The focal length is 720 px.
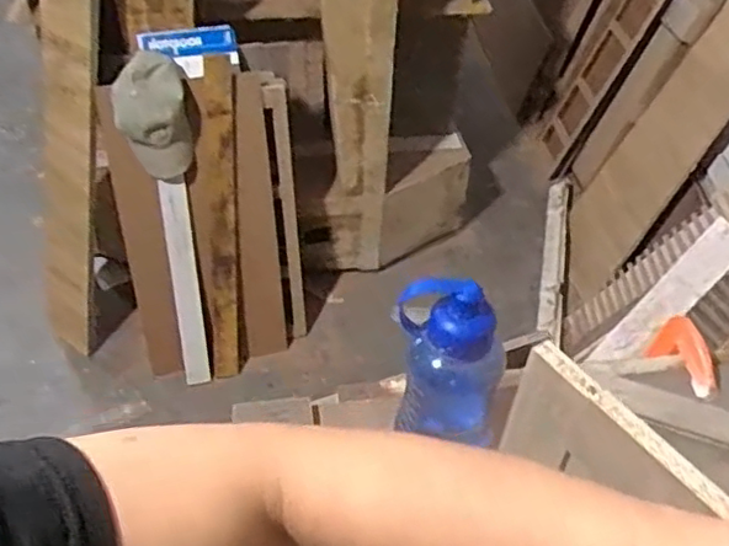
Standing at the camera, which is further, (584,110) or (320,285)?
(584,110)

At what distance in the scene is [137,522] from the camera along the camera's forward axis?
1.006ft

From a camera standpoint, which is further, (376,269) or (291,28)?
(376,269)

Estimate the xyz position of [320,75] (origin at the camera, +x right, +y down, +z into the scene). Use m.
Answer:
(-0.111, -0.503, 1.837)

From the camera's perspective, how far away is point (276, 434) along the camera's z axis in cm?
34.5

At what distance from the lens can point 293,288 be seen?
1.91 meters

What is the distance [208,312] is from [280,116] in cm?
61.3

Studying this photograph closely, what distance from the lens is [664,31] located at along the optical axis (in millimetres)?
2153

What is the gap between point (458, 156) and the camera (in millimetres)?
2165

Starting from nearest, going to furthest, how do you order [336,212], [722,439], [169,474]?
[169,474] → [722,439] → [336,212]

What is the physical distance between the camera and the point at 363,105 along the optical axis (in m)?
1.84

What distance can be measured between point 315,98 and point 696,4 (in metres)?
1.23

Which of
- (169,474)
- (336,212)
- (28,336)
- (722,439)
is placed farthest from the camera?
(336,212)

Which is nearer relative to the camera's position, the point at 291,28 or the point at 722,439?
the point at 722,439

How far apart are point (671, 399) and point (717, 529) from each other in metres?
0.66

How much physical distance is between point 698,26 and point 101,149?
1724 mm

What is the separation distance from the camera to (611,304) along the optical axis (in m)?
2.07

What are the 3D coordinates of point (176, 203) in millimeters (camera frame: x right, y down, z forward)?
(-422, -157, 1624)

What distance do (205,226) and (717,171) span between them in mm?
1318

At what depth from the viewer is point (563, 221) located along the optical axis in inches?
96.37

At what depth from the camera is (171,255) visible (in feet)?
5.81

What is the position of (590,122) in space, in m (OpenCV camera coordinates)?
(0.791, -0.528, 2.526)

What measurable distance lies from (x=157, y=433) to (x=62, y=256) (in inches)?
64.57
